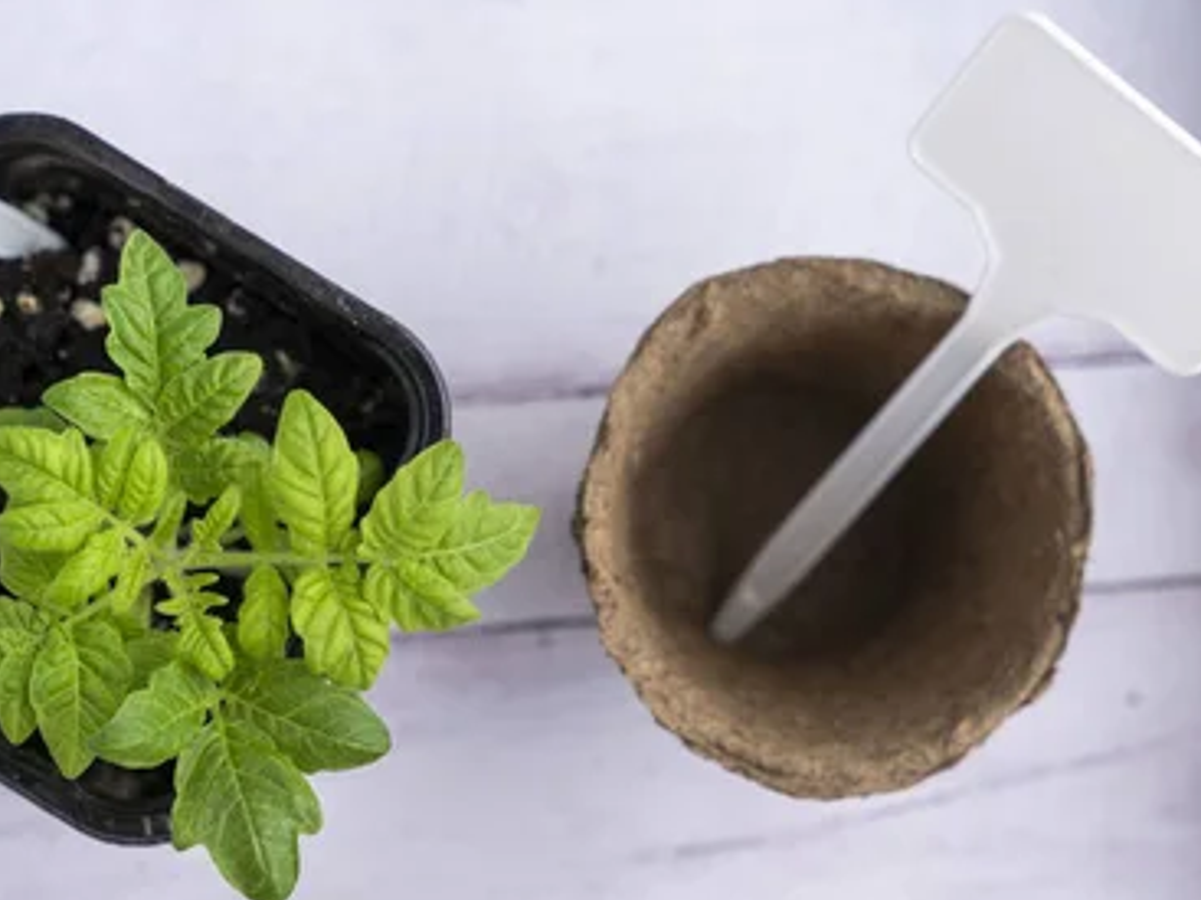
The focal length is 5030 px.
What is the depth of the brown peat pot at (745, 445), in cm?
65.3
